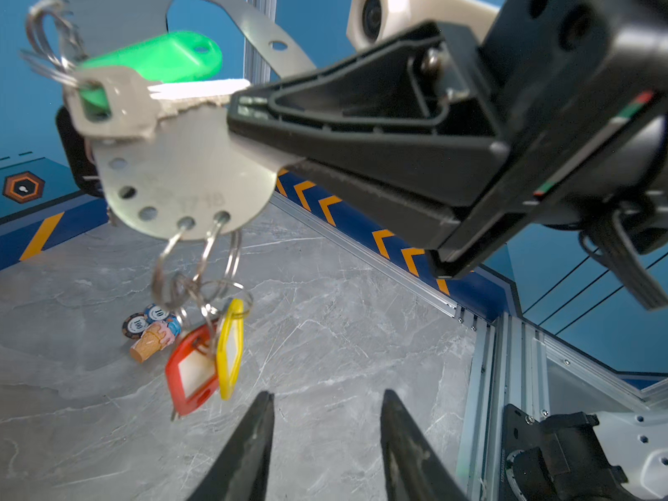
Prompt: How far back from the lens is pixel (20, 348)? A rough figure will do.
Response: 36 cm

Prompt: Quick one: depth of pixel (84, 252)? A rough figure will do.
Response: 47 cm

Prompt: What's the camera depth reading for pixel (609, 248)? A rough figure will do.
Response: 10 cm

Prompt: How far is it from pixel (267, 38) over to pixel (649, 286)? A rough figure will do.
Response: 17 cm

